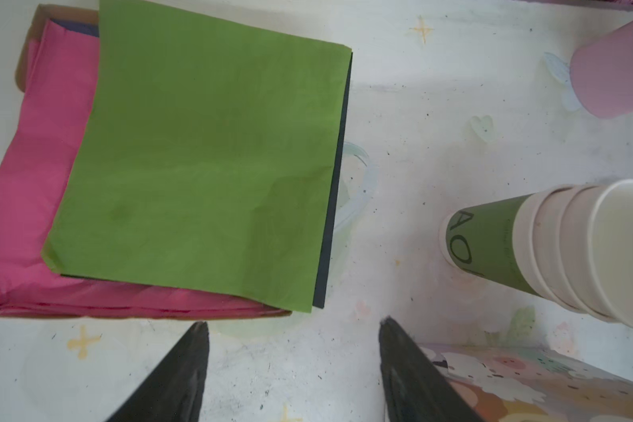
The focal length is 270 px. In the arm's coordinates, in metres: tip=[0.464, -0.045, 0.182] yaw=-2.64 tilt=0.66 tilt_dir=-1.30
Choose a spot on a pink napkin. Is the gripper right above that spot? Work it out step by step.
Pink napkin: at (11, 284)
Where the gripper would land: (268, 285)
Error right in the picture ~ -0.172 m
Error up in the picture ~ 0.005 m
Picture right, in the arm's axes = (cos(yaw), sin(yaw)) = (cos(-2.64), sin(-2.64)) = (-0.877, -0.481)
Picture up, in the arm's axes = (-sin(yaw), cos(yaw)) = (0.481, -0.877)
Move = error right * picture right + error up * picture up = -0.172 * (-0.877, -0.481) + 0.005 * (0.481, -0.877) = (0.153, 0.078) m
Target = tip + move = (0.464, -0.045) + (0.153, 0.078) = (0.617, 0.033) m
Length of the move = sqrt(0.153**2 + 0.078**2) = 0.172 m
Lined up (within 0.02 m)? 0.172 >= 0.02, so no
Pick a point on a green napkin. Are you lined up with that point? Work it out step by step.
Green napkin: at (197, 195)
Where the gripper would land: (268, 285)
Error right in the picture ~ -0.054 m
Error up in the picture ~ 0.063 m
Picture right, in the arm's axes = (cos(yaw), sin(yaw)) = (cos(-2.64), sin(-2.64)) = (-0.877, -0.481)
Picture up, in the arm's axes = (-sin(yaw), cos(yaw)) = (0.481, -0.877)
Move = error right * picture right + error up * picture up = -0.054 * (-0.877, -0.481) + 0.063 * (0.481, -0.877) = (0.078, -0.029) m
Target = tip + move = (0.464, -0.045) + (0.078, -0.029) = (0.542, -0.074) m
Length of the move = sqrt(0.078**2 + (-0.029)**2) = 0.083 m
Lined up (within 0.02 m)? 0.083 >= 0.02, so no
